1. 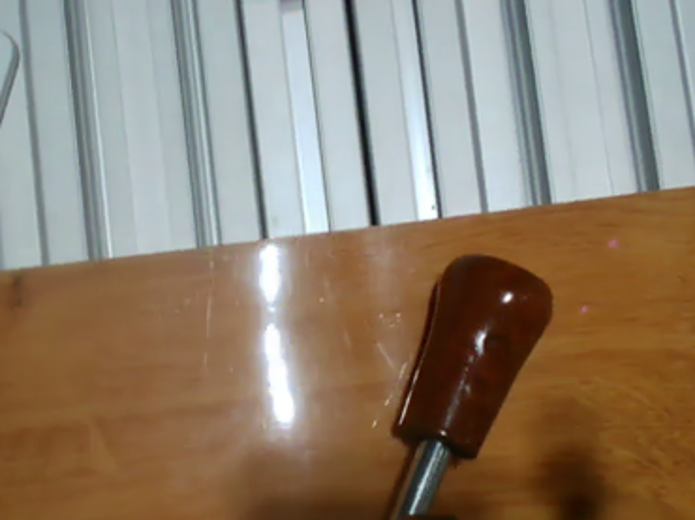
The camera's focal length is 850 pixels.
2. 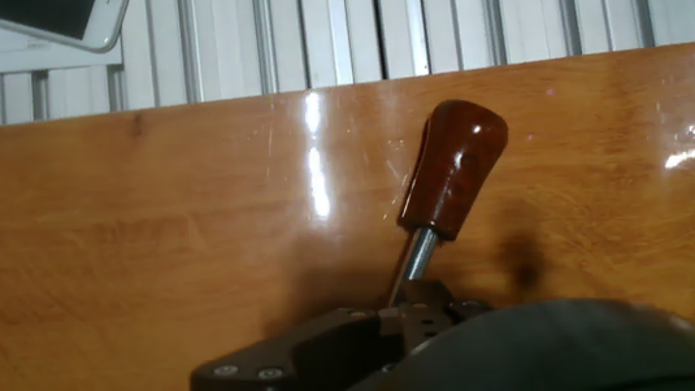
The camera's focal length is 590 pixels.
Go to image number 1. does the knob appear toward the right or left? Right.
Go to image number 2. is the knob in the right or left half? Right.
